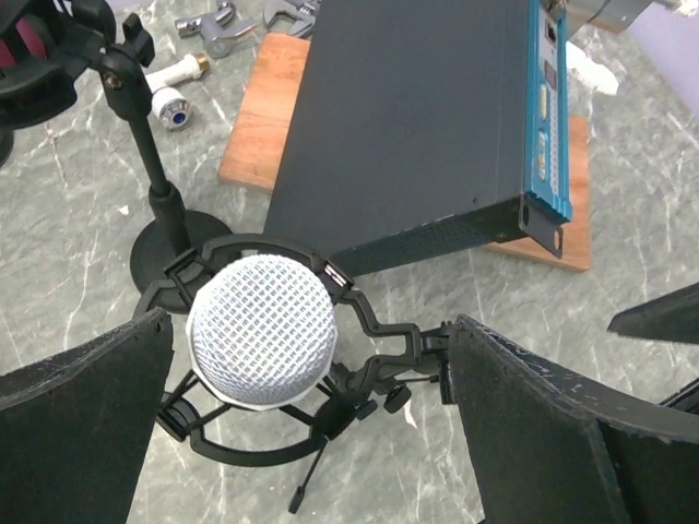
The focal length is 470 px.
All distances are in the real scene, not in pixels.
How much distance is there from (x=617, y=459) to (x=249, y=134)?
0.52 metres

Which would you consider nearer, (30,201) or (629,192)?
(30,201)

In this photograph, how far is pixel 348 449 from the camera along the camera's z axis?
45.0 centimetres

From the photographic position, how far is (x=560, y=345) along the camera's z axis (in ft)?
1.75

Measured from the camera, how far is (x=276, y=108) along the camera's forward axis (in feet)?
1.80

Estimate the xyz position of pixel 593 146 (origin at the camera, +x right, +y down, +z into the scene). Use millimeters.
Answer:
(328, -155, 645)

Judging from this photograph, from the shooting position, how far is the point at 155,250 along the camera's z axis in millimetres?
459

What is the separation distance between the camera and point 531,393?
8.9cm

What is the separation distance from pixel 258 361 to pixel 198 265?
0.08 m

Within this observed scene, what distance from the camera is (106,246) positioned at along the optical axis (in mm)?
469

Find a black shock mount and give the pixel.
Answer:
[228,442]

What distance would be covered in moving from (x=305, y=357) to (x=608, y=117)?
0.69 metres

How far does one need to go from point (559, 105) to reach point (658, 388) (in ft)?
1.32

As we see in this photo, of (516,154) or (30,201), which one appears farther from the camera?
(30,201)

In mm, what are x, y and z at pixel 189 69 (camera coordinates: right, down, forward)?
(-186, -223, 538)

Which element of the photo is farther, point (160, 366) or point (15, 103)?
point (15, 103)

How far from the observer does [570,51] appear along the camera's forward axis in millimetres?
379

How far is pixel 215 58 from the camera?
571mm
